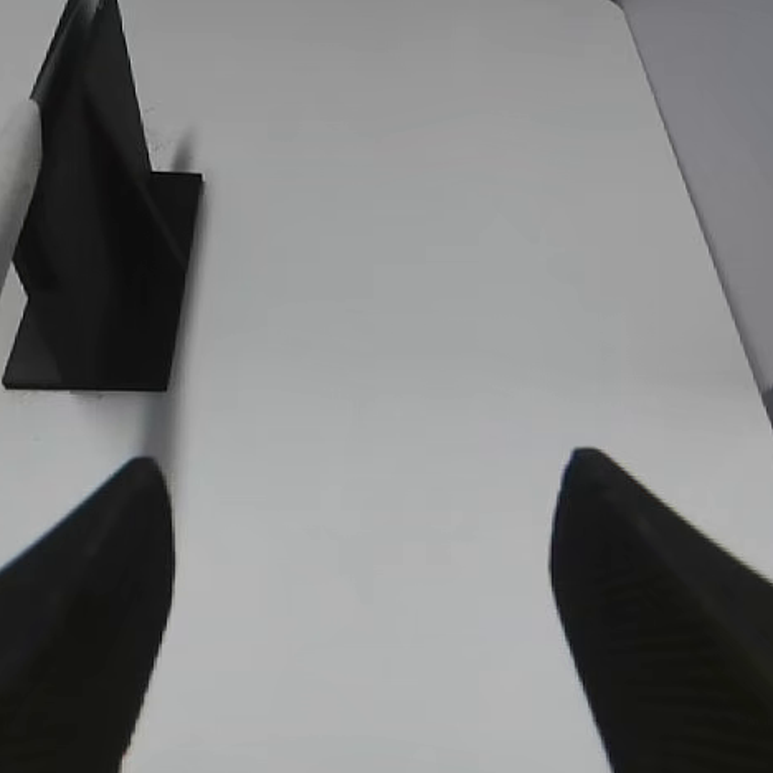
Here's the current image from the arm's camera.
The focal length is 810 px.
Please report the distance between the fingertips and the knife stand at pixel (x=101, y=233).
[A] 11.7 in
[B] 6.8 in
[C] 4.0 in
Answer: A
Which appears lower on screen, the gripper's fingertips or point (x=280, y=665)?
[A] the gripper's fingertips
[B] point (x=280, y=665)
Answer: B
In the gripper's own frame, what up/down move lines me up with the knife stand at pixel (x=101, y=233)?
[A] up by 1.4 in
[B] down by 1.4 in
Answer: B
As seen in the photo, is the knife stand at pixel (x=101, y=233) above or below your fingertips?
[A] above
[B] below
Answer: A
